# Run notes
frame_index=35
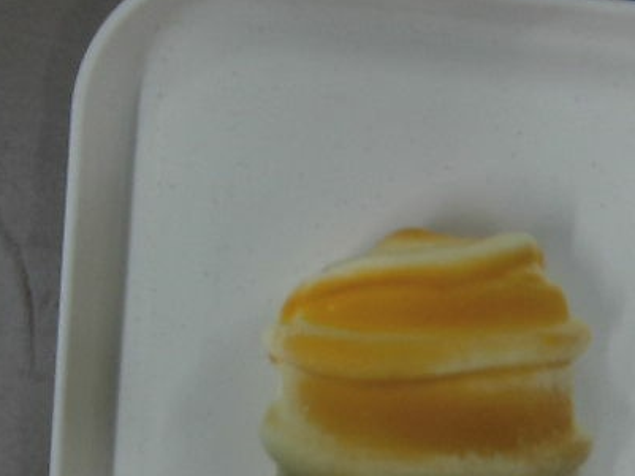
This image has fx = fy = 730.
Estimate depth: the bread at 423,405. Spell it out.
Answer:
one hundred thirty-four millimetres
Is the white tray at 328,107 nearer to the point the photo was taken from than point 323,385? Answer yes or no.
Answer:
no
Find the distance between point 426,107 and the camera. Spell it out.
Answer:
one hundred sixty-three millimetres
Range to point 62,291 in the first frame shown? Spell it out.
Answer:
one hundred sixty-two millimetres
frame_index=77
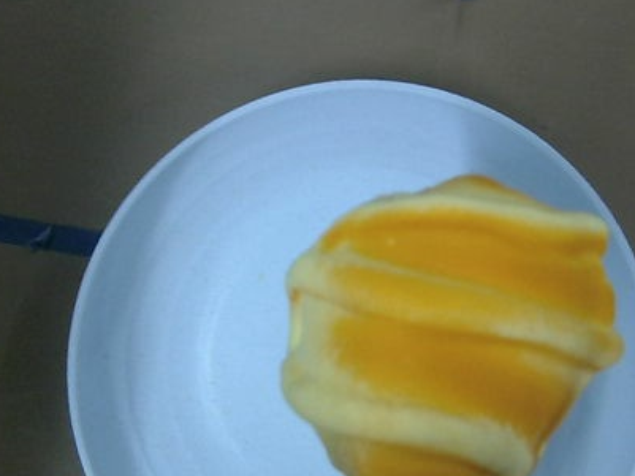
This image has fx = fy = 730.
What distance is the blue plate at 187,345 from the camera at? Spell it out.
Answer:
two hundred seventy millimetres
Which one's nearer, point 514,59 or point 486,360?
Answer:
point 486,360
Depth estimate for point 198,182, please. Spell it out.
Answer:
two hundred sixty millimetres
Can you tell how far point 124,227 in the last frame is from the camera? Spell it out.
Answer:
two hundred fifty-one millimetres
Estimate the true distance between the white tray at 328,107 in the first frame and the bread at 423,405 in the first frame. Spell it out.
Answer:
seventy millimetres
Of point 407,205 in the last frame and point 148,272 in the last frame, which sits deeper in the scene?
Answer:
point 148,272 in the last frame
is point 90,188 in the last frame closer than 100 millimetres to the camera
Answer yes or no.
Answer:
no
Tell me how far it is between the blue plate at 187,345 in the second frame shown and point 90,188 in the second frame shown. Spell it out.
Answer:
sixty-eight millimetres
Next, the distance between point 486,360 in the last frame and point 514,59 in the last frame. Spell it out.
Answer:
one hundred sixty-eight millimetres
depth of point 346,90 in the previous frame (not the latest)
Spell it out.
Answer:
one hundred sixty-four millimetres
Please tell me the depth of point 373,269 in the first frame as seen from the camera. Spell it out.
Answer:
one hundred forty-one millimetres
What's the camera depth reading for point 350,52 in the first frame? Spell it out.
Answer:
one hundred sixty-two millimetres
